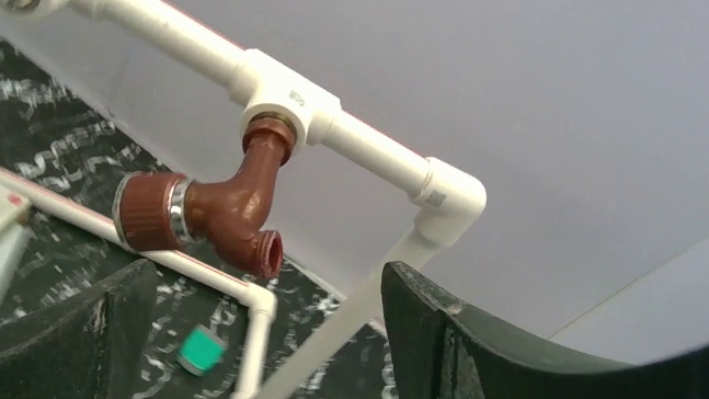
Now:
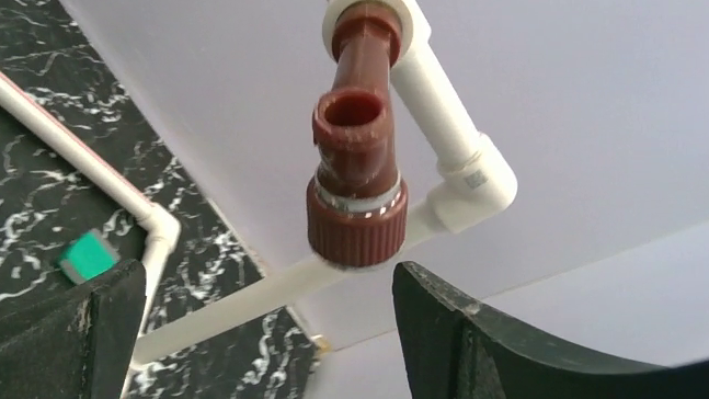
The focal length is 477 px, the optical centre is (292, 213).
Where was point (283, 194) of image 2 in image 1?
[368, 247]
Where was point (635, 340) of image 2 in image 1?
out of view
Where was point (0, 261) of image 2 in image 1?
hidden
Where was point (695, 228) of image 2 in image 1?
out of view
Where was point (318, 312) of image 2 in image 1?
hidden
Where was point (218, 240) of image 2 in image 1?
[321, 306]
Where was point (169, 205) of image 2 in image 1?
[266, 286]
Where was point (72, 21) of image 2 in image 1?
[158, 162]
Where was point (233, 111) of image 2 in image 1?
[300, 189]
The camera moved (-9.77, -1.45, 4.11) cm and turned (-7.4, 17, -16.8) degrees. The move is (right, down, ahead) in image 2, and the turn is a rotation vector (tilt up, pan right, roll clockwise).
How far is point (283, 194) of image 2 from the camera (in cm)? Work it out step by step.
Same point in image 1: (368, 247)
Lens distortion: small
Without the rotation = (368, 247) rotated by (7.4, -17, 16.8) degrees = (223, 185)
Shift in x = 223 - 283 = -60 px
Pixels from centre = 223 - 292 = -69 px
Depth = (focal length × move right - pixels from centre × move ahead) / shift = (477 × (-9.77) - (-69) × 4.11) / (-60) = (-4660.29 - (-283.59)) / (-60) = -4376.7 / (-60) = 72.9 cm
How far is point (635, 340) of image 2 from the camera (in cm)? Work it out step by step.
Same point in image 1: out of view, so can't triangulate
Estimated depth ≈ 52.7 cm
